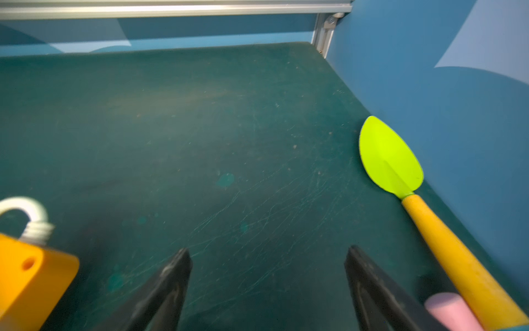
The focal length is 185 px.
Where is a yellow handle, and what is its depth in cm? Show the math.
Position in the image: (454, 253)
Opposite edges: (449, 276), (473, 255)
Size in the image = sqrt((473 - 449)^2 + (276 - 255)^2) = 32 px
Physical size ≈ 2.5 cm
Distance from the camera = focal length * physical size / size in the image = 185 * 2.5 / 32 = 14.5 cm
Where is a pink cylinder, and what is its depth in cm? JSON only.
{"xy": [449, 313], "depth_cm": 13.8}
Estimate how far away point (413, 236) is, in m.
0.189
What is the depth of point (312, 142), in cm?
25.8
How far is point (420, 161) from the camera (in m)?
0.276
